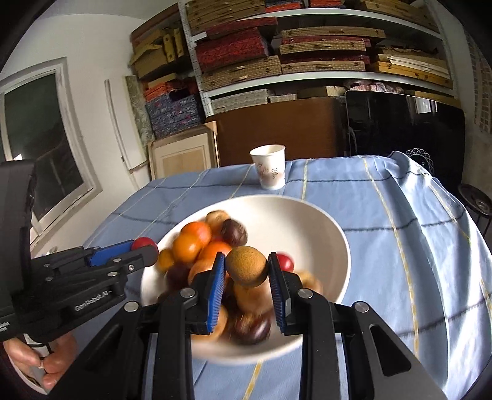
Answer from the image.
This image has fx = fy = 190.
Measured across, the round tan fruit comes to one inch.
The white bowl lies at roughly nine inches from the camera.
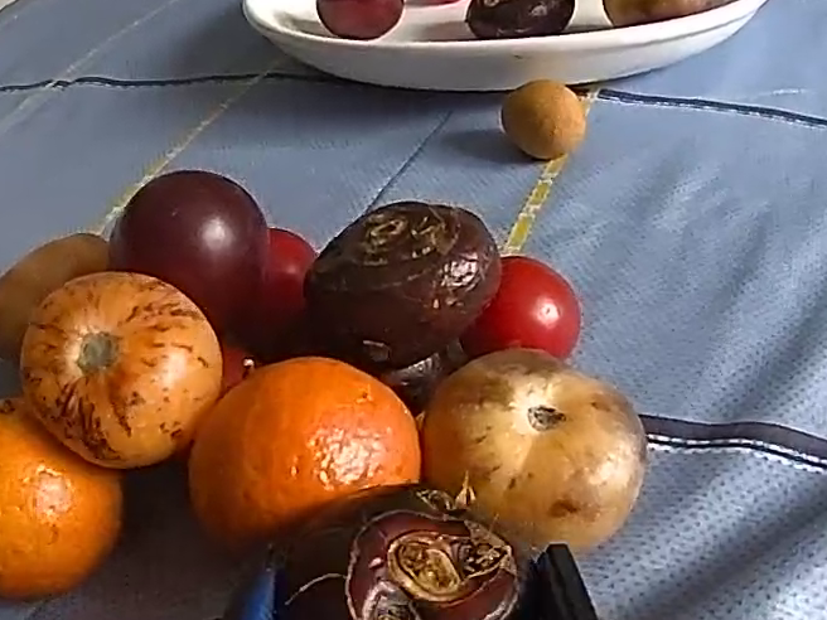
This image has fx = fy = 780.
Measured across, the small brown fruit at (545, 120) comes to one inch.
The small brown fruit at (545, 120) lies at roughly ten inches from the camera.
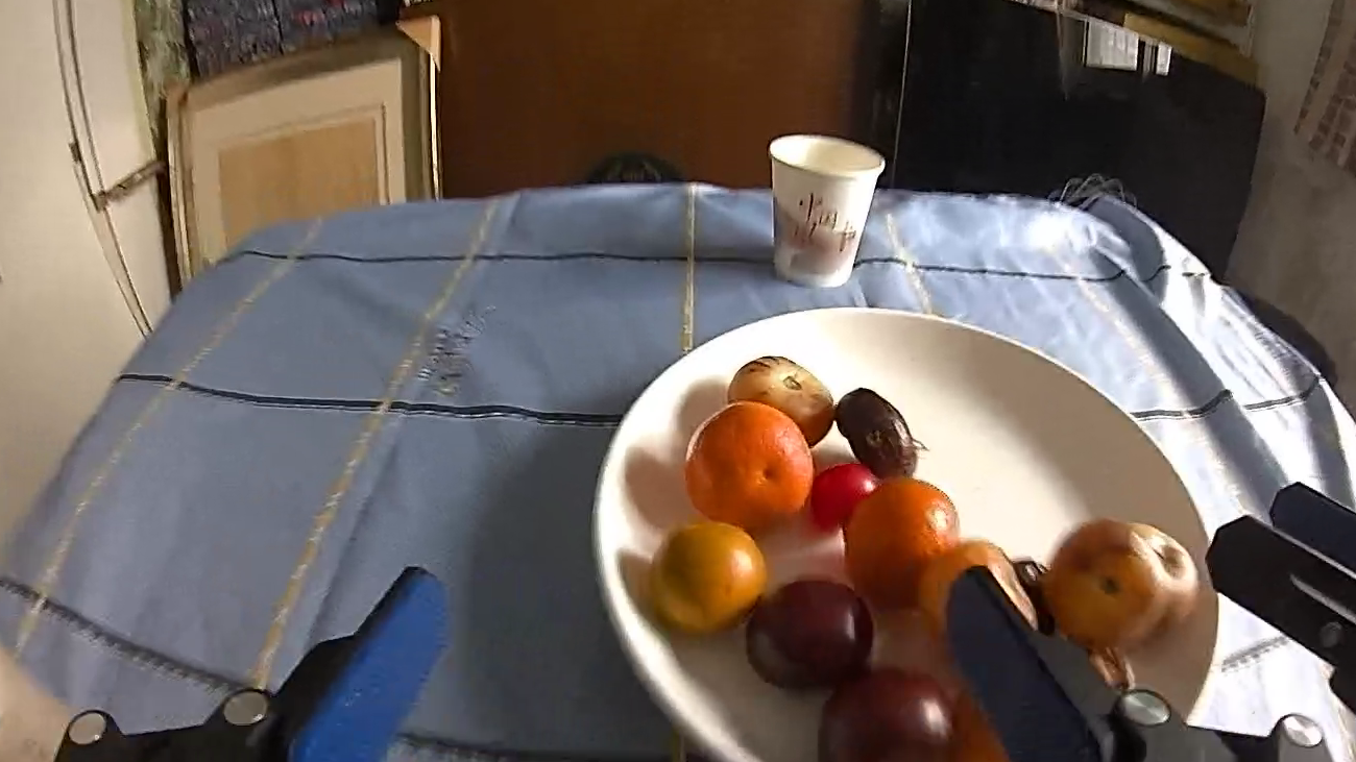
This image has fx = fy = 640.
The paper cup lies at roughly fifteen inches from the camera.
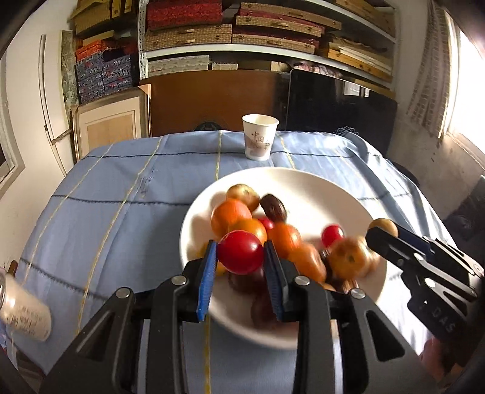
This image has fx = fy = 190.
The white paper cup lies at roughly fourteen inches from the camera.
